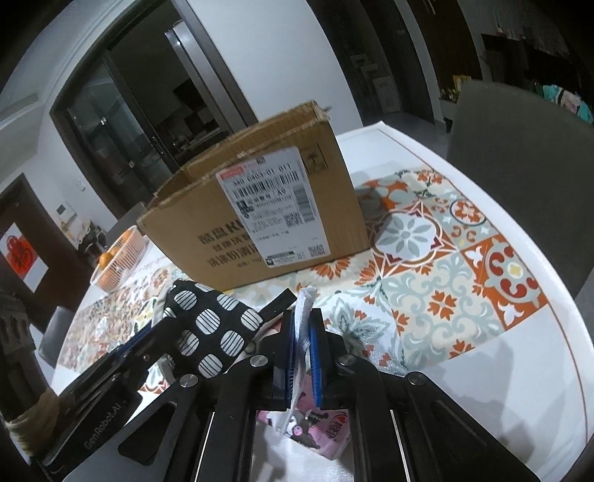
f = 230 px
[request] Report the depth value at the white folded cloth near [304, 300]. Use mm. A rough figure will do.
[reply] Approximately 109 mm.
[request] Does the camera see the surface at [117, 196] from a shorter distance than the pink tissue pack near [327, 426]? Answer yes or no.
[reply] No
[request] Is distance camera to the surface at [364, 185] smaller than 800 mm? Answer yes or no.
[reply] Yes
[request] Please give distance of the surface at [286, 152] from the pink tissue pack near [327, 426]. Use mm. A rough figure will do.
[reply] It comes to 204 mm.
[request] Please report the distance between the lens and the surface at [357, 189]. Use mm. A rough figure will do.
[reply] It's about 346 mm away.
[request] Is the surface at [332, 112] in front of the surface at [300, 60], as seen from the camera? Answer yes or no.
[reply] No
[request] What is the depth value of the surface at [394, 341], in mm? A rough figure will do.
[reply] The camera is 172 mm from the surface at [394, 341].
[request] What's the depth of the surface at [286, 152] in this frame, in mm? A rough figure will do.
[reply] About 168 mm from the camera.
